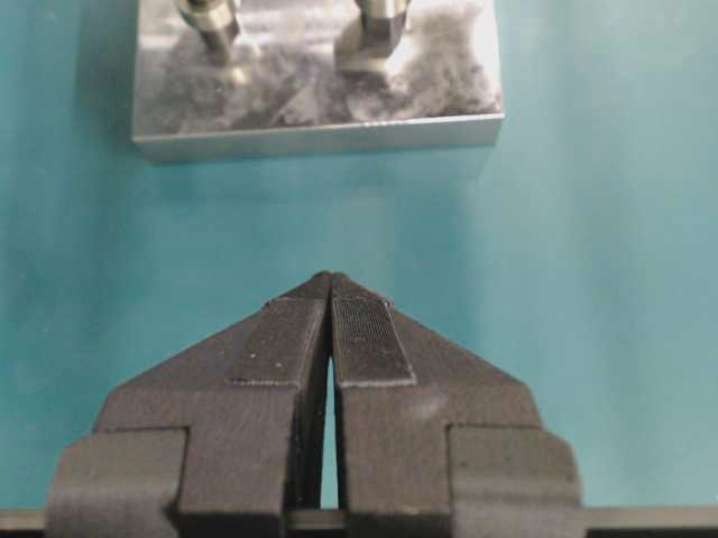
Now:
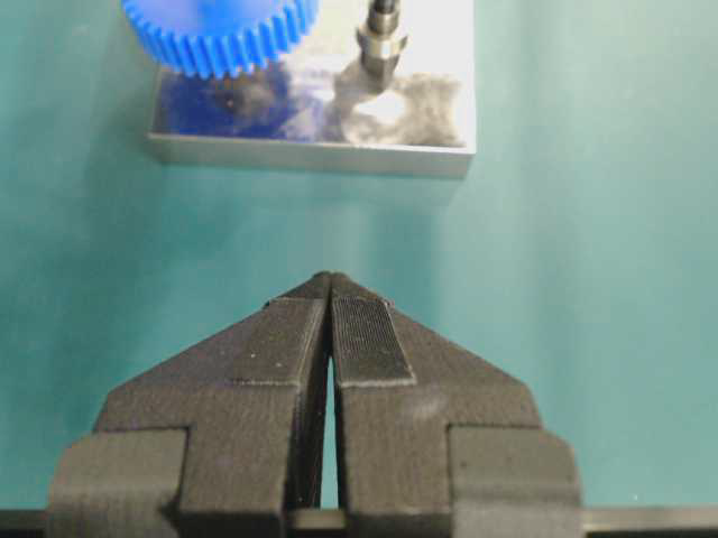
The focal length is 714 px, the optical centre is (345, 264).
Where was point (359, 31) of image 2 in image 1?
out of view
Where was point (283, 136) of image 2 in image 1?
[282, 122]
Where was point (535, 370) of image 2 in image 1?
[594, 361]
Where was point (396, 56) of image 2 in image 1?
[403, 13]
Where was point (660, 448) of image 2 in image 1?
out of view
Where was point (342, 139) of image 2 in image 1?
[350, 118]
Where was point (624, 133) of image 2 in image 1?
[675, 70]
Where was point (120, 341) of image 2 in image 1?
[130, 371]
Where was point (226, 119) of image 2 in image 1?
[216, 110]
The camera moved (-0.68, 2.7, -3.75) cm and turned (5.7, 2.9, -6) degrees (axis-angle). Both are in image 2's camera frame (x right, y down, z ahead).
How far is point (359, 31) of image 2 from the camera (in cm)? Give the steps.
In image 1: out of view, so can't triangulate
Estimated depth ≈ 31.6 cm
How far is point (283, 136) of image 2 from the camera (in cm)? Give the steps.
In image 1: (282, 122)
Lens distortion: small
Corrected for the turn = (282, 122) rotated by (-5.7, -2.9, 6) degrees = (258, 186)
Parallax in y = 186 - 136 = 50 px
Pixels from centre = 186 - 264 = -78 px
Depth = (focal length × move down - pixels from centre × move ahead) / parallax = (714 × 2.7 - (-78) × (-3.75)) / 50 = (1927.8 - 292.5) / 50 = 1635.3 / 50 = 32.7 cm
